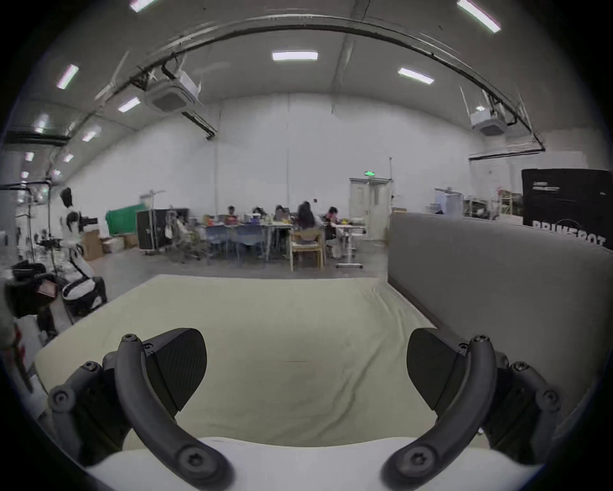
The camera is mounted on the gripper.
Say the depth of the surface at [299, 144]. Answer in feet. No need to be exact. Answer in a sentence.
That's 18 feet.
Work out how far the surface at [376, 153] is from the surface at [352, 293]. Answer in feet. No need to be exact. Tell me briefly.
Somewhere around 20 feet.
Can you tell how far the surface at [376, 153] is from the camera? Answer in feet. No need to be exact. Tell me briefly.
About 19 feet.
